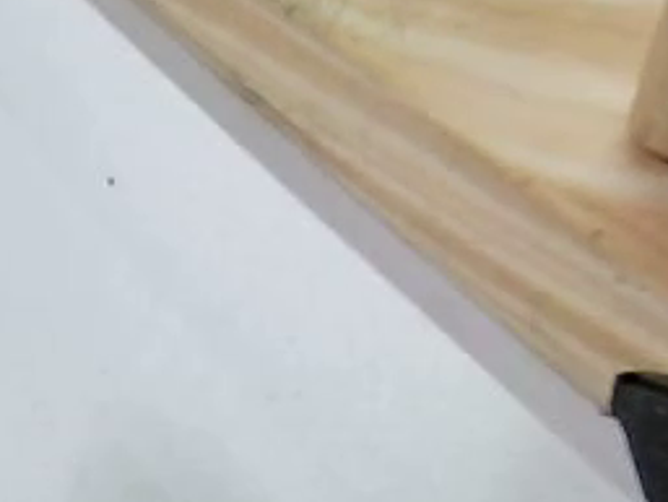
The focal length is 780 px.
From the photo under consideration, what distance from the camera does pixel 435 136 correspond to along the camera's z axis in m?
0.135

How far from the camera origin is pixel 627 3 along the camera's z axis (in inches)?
5.87

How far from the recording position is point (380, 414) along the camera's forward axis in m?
0.131

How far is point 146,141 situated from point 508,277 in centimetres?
8.1

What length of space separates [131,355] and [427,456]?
5.5cm

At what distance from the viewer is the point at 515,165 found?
0.417 ft

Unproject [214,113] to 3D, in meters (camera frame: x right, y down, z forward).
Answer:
(-0.027, -0.030, 0.177)

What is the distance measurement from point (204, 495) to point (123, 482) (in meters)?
0.014

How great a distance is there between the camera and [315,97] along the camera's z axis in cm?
15.6

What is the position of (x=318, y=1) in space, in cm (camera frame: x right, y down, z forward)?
(-0.4, -4.4, 15.0)

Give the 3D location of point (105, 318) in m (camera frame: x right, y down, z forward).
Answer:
(-0.042, 0.012, 0.142)

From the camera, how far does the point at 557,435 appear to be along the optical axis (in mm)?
133

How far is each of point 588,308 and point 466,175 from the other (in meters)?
0.028

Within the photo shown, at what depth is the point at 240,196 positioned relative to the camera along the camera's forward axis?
0.530 feet

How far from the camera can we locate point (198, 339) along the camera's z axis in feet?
0.458

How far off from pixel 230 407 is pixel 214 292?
0.025 meters

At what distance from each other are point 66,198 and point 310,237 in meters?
0.051

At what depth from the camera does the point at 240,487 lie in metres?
0.122
